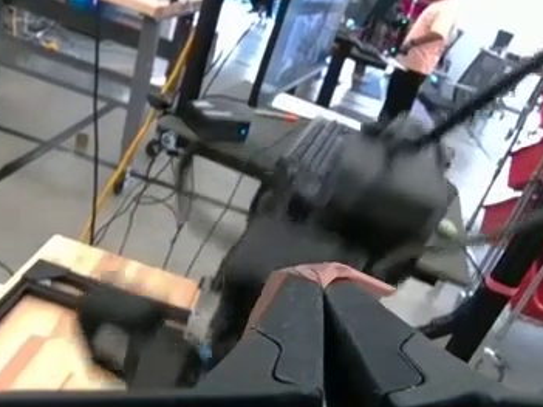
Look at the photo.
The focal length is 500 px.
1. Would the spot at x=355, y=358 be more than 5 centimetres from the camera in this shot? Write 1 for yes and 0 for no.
1
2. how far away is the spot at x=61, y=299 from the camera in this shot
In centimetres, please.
86.8 centimetres
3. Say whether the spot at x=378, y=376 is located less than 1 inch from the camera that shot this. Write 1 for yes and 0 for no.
0
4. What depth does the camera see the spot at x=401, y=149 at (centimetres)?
26.8 centimetres
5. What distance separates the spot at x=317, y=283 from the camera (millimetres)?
95 millimetres
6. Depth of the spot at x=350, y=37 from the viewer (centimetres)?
341.9 centimetres
